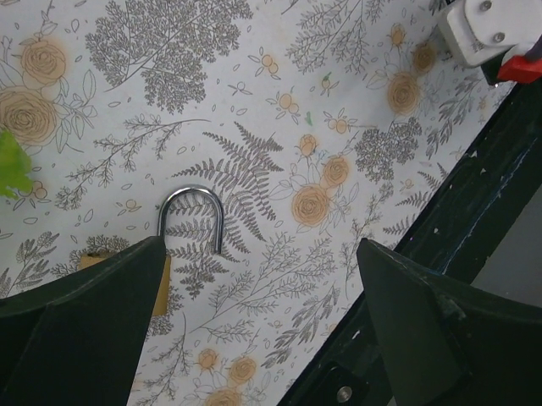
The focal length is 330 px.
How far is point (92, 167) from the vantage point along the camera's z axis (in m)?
0.249

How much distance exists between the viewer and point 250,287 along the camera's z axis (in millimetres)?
311

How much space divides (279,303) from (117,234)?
163 mm

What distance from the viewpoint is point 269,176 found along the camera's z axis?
298mm

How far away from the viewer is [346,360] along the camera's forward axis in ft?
1.216

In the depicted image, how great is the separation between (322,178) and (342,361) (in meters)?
0.210

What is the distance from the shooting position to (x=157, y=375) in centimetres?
29.6

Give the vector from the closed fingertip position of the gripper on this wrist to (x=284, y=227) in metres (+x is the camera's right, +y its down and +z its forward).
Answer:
(0.021, 0.002, 0.162)

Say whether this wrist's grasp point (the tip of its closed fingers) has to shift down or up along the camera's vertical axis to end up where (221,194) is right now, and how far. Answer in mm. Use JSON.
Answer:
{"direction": "up", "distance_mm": 28}

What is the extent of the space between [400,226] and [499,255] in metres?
0.173

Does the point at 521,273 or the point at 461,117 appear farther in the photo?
the point at 521,273

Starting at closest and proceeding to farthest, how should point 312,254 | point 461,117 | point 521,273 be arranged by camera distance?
point 312,254, point 461,117, point 521,273

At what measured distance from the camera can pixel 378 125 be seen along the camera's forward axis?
326mm

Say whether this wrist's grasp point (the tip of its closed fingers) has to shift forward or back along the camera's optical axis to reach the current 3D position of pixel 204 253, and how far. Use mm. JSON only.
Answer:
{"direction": "forward", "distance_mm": 141}

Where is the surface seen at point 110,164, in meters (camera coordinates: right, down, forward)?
(-0.118, -0.032, 0.253)

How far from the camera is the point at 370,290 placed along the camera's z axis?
13.4 centimetres

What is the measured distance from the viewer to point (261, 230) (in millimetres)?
304

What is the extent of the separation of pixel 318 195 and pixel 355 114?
85mm

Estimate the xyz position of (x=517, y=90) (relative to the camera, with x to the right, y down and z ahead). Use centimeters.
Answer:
(29.5, -13.5, 38.3)

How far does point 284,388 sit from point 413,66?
0.355 meters

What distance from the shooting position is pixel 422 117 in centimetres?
34.2

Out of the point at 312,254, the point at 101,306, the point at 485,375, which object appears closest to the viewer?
the point at 485,375

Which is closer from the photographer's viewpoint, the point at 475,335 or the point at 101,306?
the point at 475,335

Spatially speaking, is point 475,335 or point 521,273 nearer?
point 475,335

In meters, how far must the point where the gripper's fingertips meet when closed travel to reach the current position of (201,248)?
0.150

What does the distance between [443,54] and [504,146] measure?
0.145 meters

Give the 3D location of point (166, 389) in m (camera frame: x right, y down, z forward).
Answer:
(-0.090, 0.168, 0.301)
